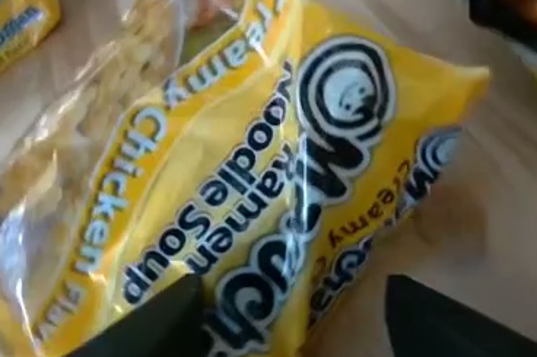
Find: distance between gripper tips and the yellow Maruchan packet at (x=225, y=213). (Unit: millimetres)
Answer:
around 27 millimeters
